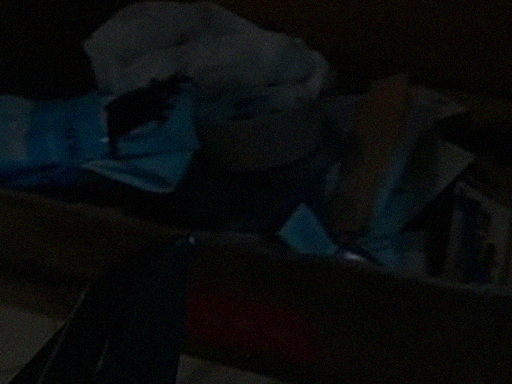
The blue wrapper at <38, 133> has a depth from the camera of 54.6 cm.
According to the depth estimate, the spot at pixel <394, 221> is 51.9 cm from the camera.
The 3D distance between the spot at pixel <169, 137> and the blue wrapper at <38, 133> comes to 12.4 cm.
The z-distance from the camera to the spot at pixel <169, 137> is 47.4 cm.
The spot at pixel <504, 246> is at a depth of 52.8 cm.
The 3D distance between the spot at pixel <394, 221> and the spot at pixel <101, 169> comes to 20.7 cm.
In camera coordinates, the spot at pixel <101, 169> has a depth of 45.2 cm.
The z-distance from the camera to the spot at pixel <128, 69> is 59.5 cm.
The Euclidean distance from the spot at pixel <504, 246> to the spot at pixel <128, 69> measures 32.7 cm.
